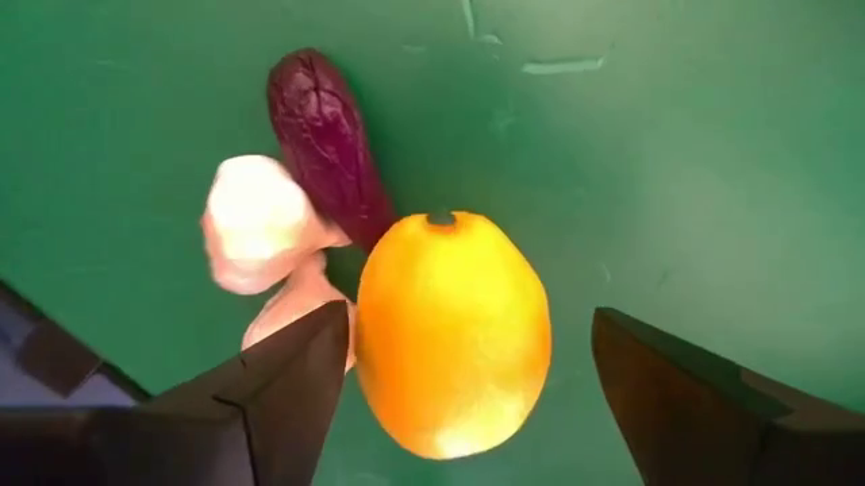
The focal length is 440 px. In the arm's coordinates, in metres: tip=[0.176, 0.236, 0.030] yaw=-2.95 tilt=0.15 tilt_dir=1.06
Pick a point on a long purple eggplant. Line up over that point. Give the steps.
Long purple eggplant: at (316, 120)
Going straight down, the gripper lands at: (475, 318)
Error right in the picture ≈ -0.037 m
Error up in the picture ≈ 0.047 m
Picture right, in the arm's axes = (cos(yaw), sin(yaw)) = (cos(-2.95), sin(-2.95)) = (-0.982, -0.190)
Picture up, in the arm's axes = (-sin(yaw), cos(yaw)) = (0.190, -0.982)
Move = error right × picture right + error up × picture up = -0.037 × (-0.982, -0.190) + 0.047 × (0.190, -0.982) = (0.045, -0.039) m
Goal = tip + move = (0.176, 0.236) + (0.045, -0.039) = (0.221, 0.197) m
Distance to move = √(0.045² + (-0.039)²) = 0.060 m
Lined up before moving (within 0.02 m)? 0.060 ≥ 0.02, so no
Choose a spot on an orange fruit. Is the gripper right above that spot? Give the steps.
Orange fruit: at (454, 335)
Going straight down, the gripper lands at: (475, 318)
Error right in the picture ≈ -0.004 m
Error up in the picture ≈ 0.015 m (as if seen from straight overhead; perspective puts the point's pixel below the landing spot)
Picture right, in the arm's axes = (cos(yaw), sin(yaw)) = (cos(-2.95), sin(-2.95)) = (-0.982, -0.190)
Picture up, in the arm's axes = (-sin(yaw), cos(yaw)) = (0.190, -0.982)
Move = error right × picture right + error up × picture up = -0.004 × (-0.982, -0.190) + 0.015 × (0.190, -0.982) = (0.007, -0.014) m
Goal = tip + move = (0.176, 0.236) + (0.007, -0.014) = (0.183, 0.222) m
Distance to move = √(0.007² + (-0.014)²) = 0.016 m
Lined up (within 0.02 m)? 0.016 < 0.02, so yes
